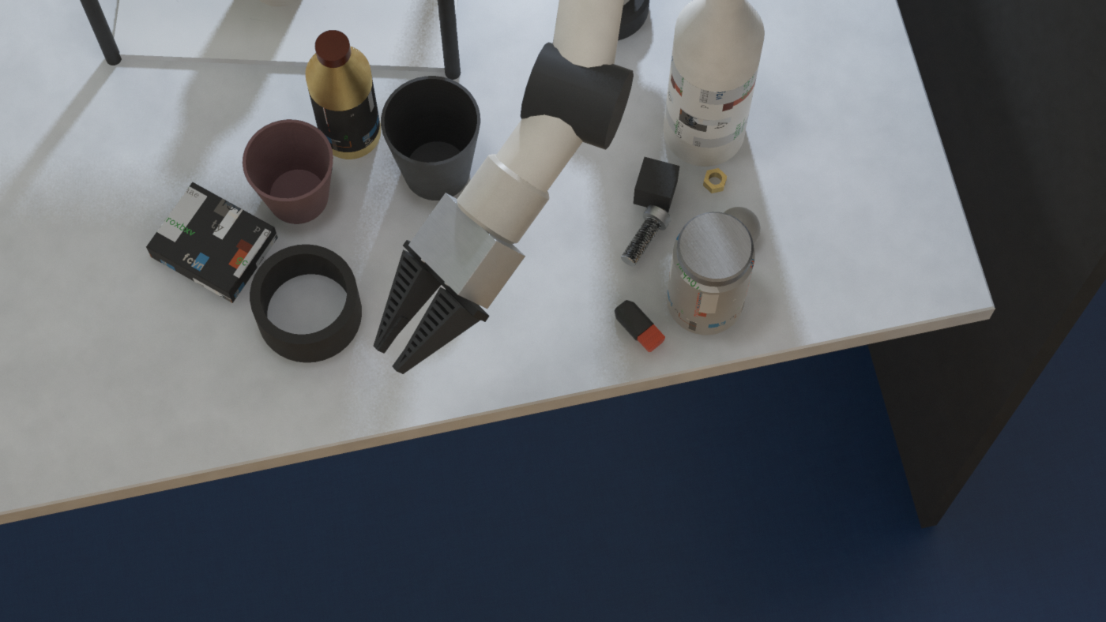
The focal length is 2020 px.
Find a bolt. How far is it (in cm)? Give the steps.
Pixel: (645, 234)
Edge pixels: (626, 263), (663, 208)
Span in pixels = sqrt((663 - 626)^2 + (263 - 208)^2) = 66 px
Physical span ≈ 6.1 cm
Depth = focal length * physical span / span in pixels = 2020 * 6.1 / 66 = 186.7 cm
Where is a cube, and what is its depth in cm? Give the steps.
Pixel: (656, 184)
Edge pixels: (650, 204), (662, 161)
Span in pixels = sqrt((662 - 650)^2 + (204 - 161)^2) = 45 px
Physical span ≈ 4.1 cm
Depth = focal length * physical span / span in pixels = 2020 * 4.1 / 45 = 184.0 cm
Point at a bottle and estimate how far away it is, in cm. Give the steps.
Pixel: (343, 96)
Edge pixels: (310, 100), (374, 88)
Span in pixels = sqrt((374 - 310)^2 + (100 - 88)^2) = 65 px
Physical span ≈ 5.7 cm
Depth = focal length * physical span / span in pixels = 2020 * 5.7 / 65 = 177.1 cm
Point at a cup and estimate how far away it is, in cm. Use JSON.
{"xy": [432, 134], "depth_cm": 185.9}
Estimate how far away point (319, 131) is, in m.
1.792
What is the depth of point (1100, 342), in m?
2.640
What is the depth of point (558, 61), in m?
1.444
